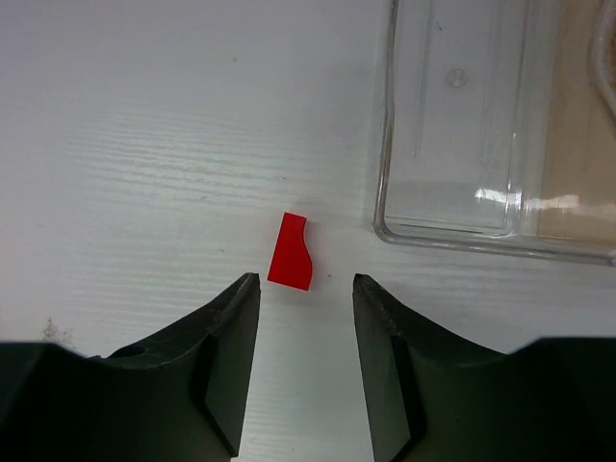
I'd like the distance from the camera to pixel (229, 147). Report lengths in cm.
18.4 cm
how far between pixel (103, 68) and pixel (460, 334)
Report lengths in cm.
21.7 cm
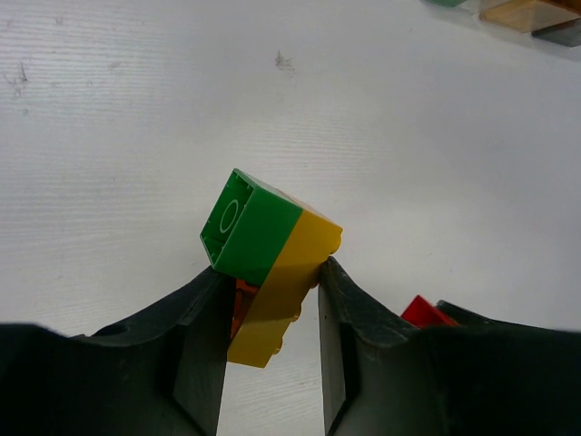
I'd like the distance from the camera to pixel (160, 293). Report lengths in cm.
30.2 cm
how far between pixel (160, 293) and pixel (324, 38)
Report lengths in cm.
26.6 cm
